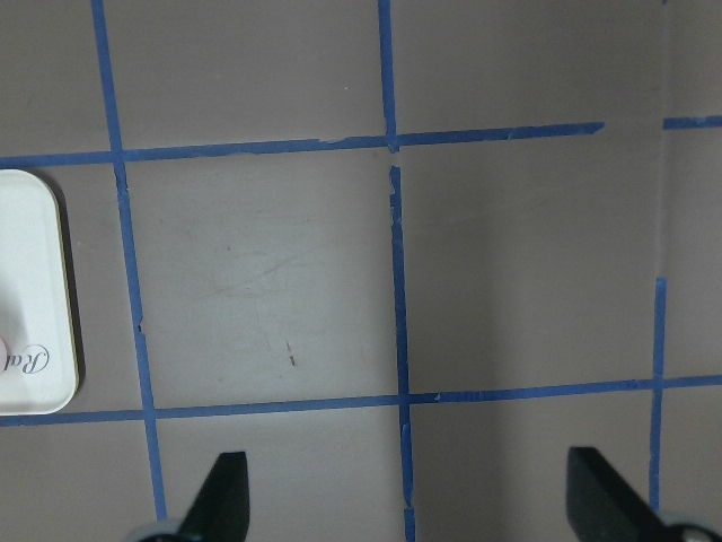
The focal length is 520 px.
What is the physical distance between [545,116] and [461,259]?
0.142m

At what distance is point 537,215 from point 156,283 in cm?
35.0

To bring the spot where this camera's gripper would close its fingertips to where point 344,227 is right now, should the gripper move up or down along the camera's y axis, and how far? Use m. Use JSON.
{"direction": "up", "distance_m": 0.098}

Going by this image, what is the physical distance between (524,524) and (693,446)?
181 mm

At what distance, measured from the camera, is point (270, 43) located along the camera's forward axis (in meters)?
0.443

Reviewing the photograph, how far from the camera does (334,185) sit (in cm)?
46.3

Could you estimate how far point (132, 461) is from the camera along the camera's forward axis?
0.503 metres

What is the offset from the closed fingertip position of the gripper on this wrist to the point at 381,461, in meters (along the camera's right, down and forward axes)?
(0.005, 0.124, 0.345)

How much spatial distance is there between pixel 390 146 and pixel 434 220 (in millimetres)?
76

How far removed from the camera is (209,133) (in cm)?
45.5

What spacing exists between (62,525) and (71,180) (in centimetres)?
33.8

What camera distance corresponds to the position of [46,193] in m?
0.457

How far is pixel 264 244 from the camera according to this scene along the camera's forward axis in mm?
471

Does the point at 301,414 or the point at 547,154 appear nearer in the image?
the point at 547,154

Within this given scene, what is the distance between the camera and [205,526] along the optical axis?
4.37 inches

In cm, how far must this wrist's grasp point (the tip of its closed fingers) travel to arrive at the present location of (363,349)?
32.8

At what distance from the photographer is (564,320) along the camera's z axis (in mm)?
484

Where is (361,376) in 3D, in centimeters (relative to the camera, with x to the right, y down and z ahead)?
(-0.2, 9.7, 49.2)

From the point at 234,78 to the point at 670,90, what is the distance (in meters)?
0.377

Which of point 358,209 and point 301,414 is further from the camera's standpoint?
point 301,414

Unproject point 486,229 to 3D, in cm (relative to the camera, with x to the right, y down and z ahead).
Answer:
(11.0, -3.9, 47.0)

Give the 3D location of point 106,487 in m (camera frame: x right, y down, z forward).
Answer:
(-0.250, 0.208, 0.507)

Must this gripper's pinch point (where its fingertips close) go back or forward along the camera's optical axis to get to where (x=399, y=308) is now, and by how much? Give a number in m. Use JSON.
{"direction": "forward", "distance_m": 0.321}

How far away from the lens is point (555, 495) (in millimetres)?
513
